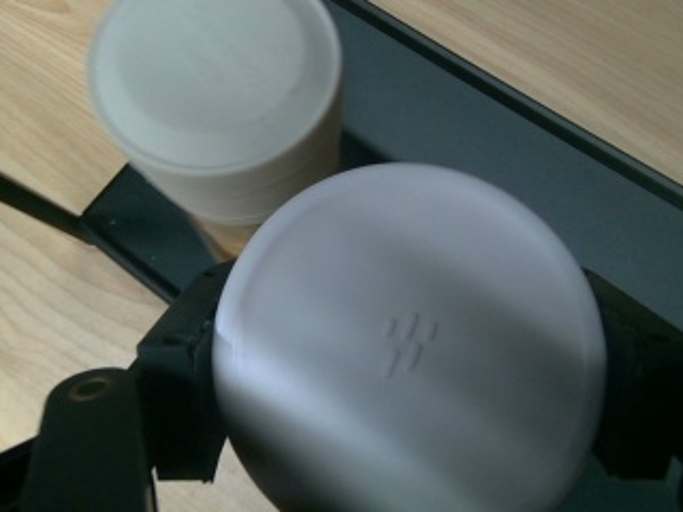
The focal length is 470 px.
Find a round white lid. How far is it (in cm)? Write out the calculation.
Pixel: (214, 71)
Edge pixels: (90, 87), (338, 87)
Size in pixels = 338 - 90 = 248 px
Actual size ≈ 5.3 cm
Depth = focal length · actual size / size in pixels = 470 · 5.3 / 248 = 10.0 cm
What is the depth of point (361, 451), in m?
0.06
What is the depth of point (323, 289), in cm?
6.1
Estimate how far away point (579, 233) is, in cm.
23.4
